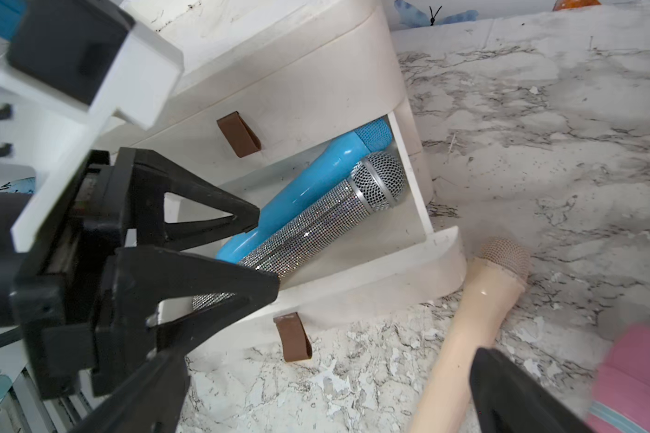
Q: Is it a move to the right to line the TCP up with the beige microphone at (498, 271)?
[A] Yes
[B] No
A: A
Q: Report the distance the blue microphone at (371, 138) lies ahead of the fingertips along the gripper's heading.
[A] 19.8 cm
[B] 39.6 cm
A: A
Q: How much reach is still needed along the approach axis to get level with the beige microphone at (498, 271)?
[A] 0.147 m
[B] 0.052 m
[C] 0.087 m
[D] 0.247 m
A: A
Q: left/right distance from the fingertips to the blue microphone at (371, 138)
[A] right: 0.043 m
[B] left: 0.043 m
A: A
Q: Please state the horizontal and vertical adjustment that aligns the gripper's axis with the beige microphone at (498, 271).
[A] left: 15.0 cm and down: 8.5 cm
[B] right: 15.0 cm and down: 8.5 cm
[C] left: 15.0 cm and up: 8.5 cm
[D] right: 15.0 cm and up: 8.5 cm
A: B
